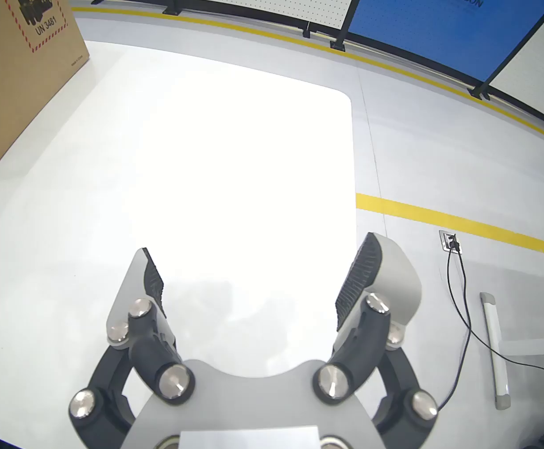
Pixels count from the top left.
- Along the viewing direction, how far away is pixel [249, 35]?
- 176.5 centimetres.
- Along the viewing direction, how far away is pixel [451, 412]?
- 77.4 centimetres.
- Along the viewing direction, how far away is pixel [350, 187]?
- 33.0 centimetres.
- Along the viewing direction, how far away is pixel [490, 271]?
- 112.4 centimetres.
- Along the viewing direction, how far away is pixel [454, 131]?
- 168.0 centimetres.
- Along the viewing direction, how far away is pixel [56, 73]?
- 29.9 centimetres.
